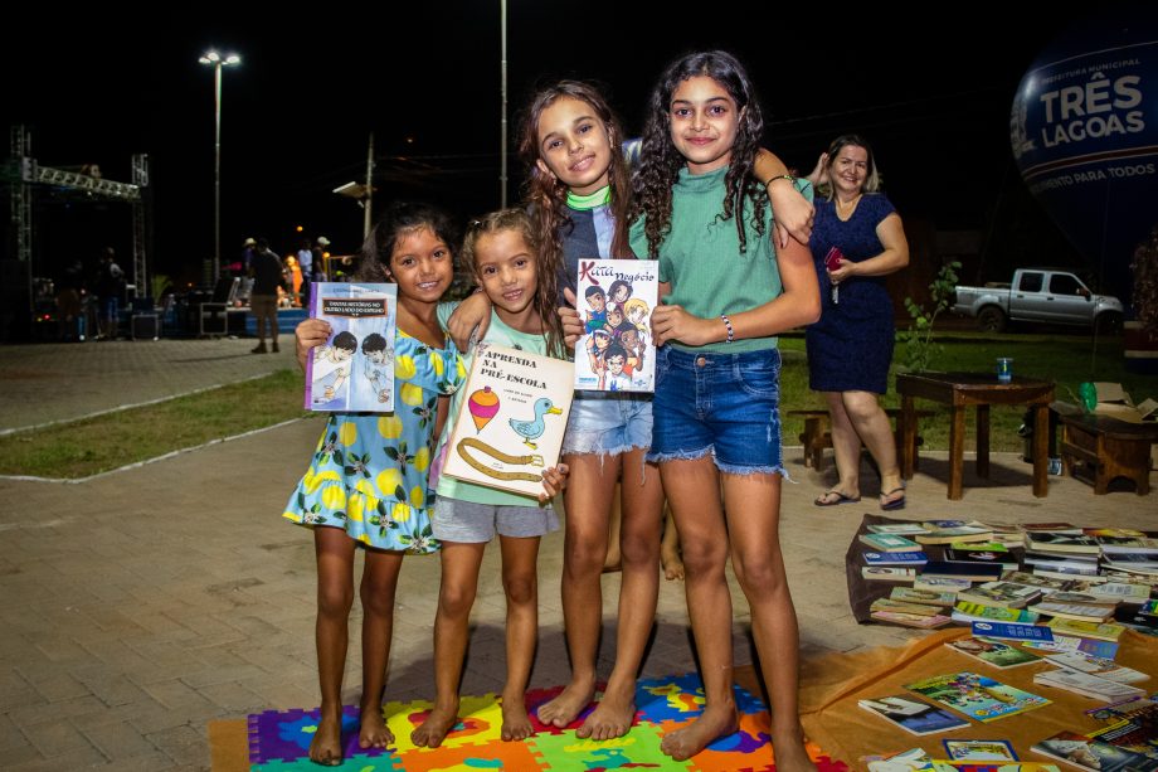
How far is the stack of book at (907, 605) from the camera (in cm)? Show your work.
Endpoints: (871, 603), (952, 612)
Real size: about 35.4 cm
Apparent size = sqrt((952 - 871)^2 + (612 - 603)^2) = 81 px
Focal length: about 1080 px
Depth = focal length * real size / apparent size = 1080 * 35.4 / 81 = 472.0 cm
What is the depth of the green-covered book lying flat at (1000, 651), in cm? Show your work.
Endpoints: (952, 641), (1031, 663)
Real size: about 31.7 cm
Apparent size = sqrt((1031 - 952)^2 + (663 - 641)^2) = 82 px
Depth = focal length * real size / apparent size = 1080 * 31.7 / 82 = 417.5 cm
